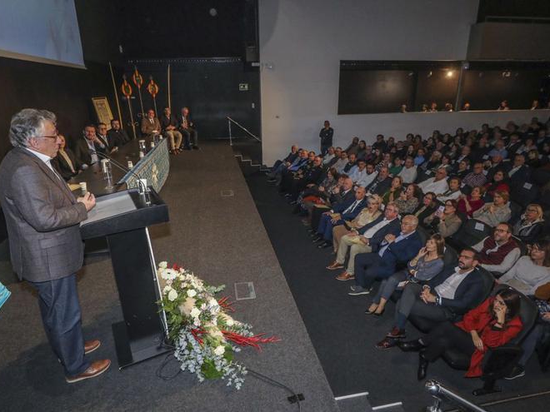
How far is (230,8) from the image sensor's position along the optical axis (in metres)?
10.3

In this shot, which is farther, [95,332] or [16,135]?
[95,332]

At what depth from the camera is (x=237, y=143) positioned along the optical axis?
408 inches

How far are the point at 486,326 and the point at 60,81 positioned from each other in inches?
276

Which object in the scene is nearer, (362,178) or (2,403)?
(2,403)

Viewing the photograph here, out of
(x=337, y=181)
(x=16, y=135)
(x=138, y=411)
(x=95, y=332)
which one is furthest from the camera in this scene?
(x=337, y=181)

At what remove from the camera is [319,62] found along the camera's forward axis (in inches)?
411

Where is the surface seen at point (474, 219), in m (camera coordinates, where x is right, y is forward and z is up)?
(2.64, 4.66, -0.18)

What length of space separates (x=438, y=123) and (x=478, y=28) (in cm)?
289

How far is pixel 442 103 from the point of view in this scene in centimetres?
1163

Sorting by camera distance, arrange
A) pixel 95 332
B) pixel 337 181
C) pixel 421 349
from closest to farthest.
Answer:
pixel 95 332
pixel 421 349
pixel 337 181

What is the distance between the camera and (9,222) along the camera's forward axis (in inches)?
66.8

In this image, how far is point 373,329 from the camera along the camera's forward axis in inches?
146

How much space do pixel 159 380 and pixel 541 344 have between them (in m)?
3.22

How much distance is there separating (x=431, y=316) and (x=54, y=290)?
307cm

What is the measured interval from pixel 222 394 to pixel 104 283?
178cm

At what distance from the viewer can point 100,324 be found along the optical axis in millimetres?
2623

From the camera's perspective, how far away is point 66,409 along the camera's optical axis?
6.26ft

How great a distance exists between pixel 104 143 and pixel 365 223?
521 cm

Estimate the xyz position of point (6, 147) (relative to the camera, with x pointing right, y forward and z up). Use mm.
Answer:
(-3331, 4175, 723)

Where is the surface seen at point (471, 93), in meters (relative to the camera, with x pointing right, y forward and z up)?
(6.53, 11.71, 3.75)

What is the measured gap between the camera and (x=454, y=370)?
322cm

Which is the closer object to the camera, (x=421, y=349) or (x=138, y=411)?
(x=138, y=411)
